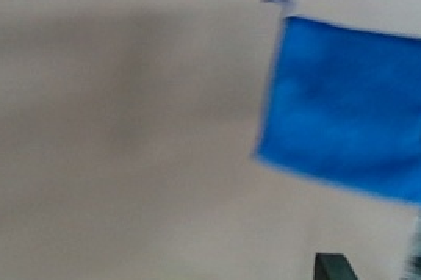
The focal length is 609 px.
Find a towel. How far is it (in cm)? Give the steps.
Location: (355, 108)
Edges: (345, 187), (375, 32)
Span in pixels = sqrt((375 - 345)^2 + (187 - 32)^2) = 158 px
Physical span: about 14.7 cm
Distance from the camera = focal length * physical span / span in pixels = 609 * 14.7 / 158 = 56.7 cm
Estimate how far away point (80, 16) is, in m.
0.606
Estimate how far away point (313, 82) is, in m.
0.569
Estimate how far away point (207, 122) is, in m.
0.803
